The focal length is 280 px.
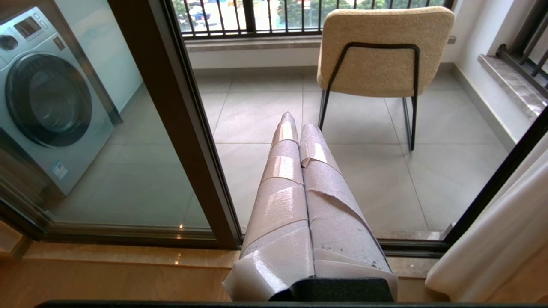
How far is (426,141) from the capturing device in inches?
66.76

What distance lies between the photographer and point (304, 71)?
2.301m

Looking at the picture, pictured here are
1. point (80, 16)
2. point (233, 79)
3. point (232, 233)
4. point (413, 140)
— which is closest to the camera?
point (80, 16)

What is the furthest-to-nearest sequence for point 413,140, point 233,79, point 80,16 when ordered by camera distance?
1. point 233,79
2. point 413,140
3. point 80,16

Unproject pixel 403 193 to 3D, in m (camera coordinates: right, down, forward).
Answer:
(0.669, 0.171, 1.446)

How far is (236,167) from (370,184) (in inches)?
29.97

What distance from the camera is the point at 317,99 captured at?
2039 mm

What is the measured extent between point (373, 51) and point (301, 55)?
1053 mm

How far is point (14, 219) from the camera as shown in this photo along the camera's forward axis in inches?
48.53

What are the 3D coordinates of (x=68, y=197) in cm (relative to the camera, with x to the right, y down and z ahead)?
(-82.8, 14.7, 111.7)

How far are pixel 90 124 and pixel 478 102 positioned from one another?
2.206 meters

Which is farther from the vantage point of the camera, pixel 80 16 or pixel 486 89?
pixel 486 89

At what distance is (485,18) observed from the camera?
180.2 centimetres

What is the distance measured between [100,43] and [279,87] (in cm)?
165.8

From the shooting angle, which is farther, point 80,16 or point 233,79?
point 233,79

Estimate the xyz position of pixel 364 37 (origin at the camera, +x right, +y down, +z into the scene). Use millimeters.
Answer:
(395, -539, 1213)

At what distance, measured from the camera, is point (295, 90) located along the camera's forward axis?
84.23 inches

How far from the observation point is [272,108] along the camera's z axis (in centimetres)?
201.3

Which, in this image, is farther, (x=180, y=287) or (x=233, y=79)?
(x=233, y=79)

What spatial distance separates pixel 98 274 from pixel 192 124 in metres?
0.958

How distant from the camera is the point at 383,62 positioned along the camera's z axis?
4.238ft

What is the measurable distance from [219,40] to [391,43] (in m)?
1.423

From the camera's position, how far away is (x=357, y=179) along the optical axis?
153.1 centimetres
